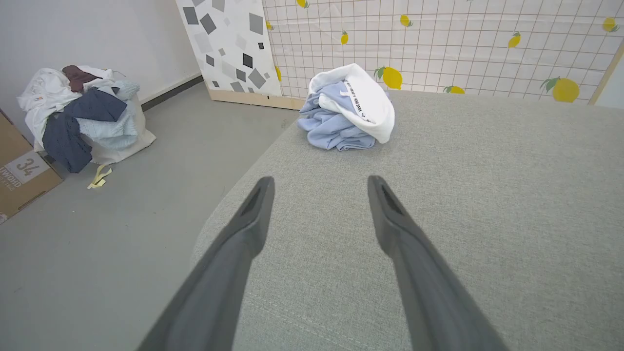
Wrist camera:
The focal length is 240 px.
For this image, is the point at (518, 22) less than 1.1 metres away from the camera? yes
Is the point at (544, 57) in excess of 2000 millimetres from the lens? no
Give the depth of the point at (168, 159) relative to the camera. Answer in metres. 1.109 metres
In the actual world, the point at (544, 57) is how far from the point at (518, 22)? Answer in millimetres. 149 millimetres
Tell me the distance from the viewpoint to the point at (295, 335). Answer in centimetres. 21.2 centimetres
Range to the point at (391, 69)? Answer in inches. 38.3 inches
